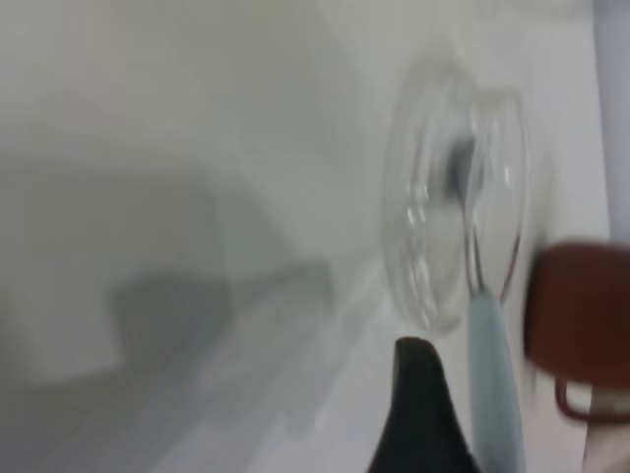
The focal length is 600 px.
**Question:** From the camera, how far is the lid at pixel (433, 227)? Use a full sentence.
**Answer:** The estimated depth of the lid at pixel (433, 227) from the camera is 0.220 m.

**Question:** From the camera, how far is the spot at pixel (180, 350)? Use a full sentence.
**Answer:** The estimated depth of the spot at pixel (180, 350) from the camera is 0.110 m.

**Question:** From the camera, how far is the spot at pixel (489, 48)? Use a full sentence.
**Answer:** The estimated depth of the spot at pixel (489, 48) from the camera is 0.257 m.

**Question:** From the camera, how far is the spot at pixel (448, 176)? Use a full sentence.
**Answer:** The estimated depth of the spot at pixel (448, 176) from the camera is 0.228 m.

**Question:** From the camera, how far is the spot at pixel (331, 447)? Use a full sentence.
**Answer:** The estimated depth of the spot at pixel (331, 447) from the camera is 0.167 m.

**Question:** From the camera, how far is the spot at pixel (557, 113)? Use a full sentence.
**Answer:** The estimated depth of the spot at pixel (557, 113) from the camera is 0.418 m.

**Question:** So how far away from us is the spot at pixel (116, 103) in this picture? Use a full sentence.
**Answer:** Relative to the camera, the spot at pixel (116, 103) sits at a depth of 0.092 m.

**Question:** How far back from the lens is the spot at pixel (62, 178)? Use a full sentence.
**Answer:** The estimated depth of the spot at pixel (62, 178) from the camera is 0.086 m.

